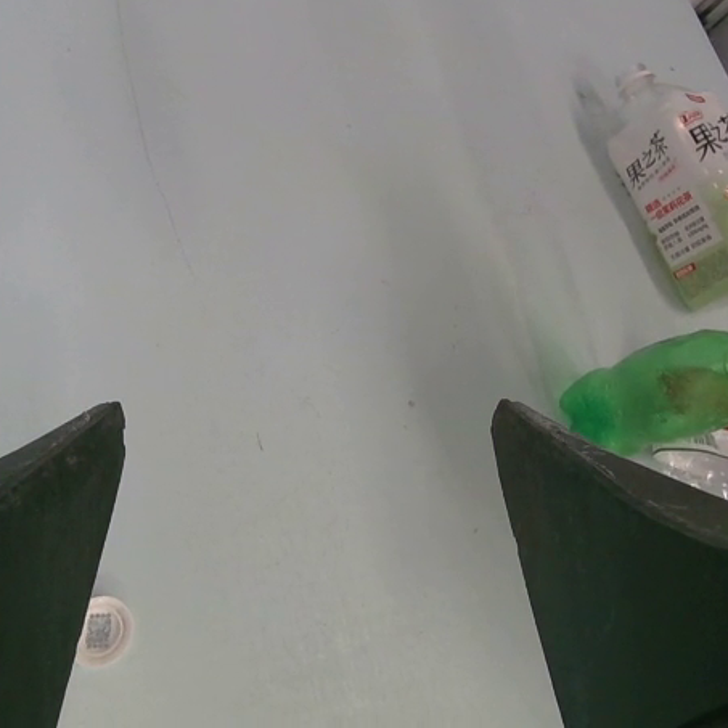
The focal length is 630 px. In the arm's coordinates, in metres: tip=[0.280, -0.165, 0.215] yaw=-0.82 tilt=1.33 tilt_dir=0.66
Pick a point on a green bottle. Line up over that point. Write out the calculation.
Green bottle: at (687, 386)
Going straight down, the gripper lands at: (175, 538)
Offset right in the picture ≈ 0.260 m
Offset up in the picture ≈ 0.080 m
Picture right, in the arm's axes = (cos(yaw), sin(yaw)) = (cos(-0.82), sin(-0.82)) = (0.682, -0.731)
Picture up, in the arm's axes = (-sin(yaw), cos(yaw)) = (0.731, 0.682)
Move = offset right * picture right + offset up * picture up = 0.260 * (0.682, -0.731) + 0.080 * (0.731, 0.682) = (0.236, -0.136) m
Goal = tip + move = (0.280, -0.165) + (0.236, -0.136) = (0.516, -0.301) m
Length of the move = sqrt(0.236^2 + (-0.136)^2) = 0.272 m
Lined up already (within 0.02 m)? 0.272 >= 0.02, so no
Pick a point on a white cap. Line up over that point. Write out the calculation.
White cap: at (108, 630)
Going straight down, the gripper lands at: (175, 538)
Offset right in the picture ≈ -0.028 m
Offset up in the picture ≈ -0.043 m
Picture right, in the arm's axes = (cos(yaw), sin(yaw)) = (cos(-0.82), sin(-0.82)) = (0.682, -0.731)
Picture up, in the arm's axes = (-sin(yaw), cos(yaw)) = (0.731, 0.682)
Move = offset right * picture right + offset up * picture up = -0.028 * (0.682, -0.731) + (-0.043) * (0.731, 0.682) = (-0.051, -0.009) m
Goal = tip + move = (0.280, -0.165) + (-0.051, -0.009) = (0.229, -0.174) m
Length of the move = sqrt((-0.051)^2 + (-0.009)^2) = 0.052 m
Lined up already (within 0.02 m)? 0.052 >= 0.02, so no
